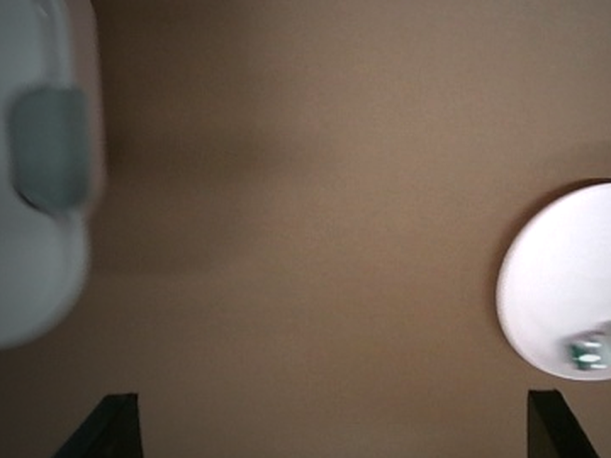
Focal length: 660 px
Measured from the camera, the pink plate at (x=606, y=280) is 55.0 cm away.
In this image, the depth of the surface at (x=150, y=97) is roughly 49.6 cm.
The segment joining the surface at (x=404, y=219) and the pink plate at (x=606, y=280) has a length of 18.8 cm.
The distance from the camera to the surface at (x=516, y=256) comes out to 53.2 cm.
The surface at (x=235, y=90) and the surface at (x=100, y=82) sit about 9.7 cm from each other.
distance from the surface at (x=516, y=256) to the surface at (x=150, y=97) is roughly 31.6 cm
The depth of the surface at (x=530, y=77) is 48.7 cm.
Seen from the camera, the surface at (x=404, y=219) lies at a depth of 53.3 cm.
